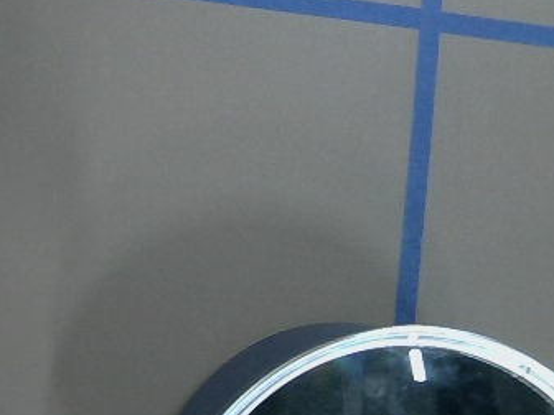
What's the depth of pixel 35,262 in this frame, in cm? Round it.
around 32 cm
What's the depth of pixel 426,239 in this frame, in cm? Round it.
around 36 cm
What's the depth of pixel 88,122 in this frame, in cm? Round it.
around 33 cm
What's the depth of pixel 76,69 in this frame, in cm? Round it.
around 33 cm
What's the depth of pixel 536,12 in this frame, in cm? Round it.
around 38 cm
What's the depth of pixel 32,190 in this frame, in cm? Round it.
around 32 cm
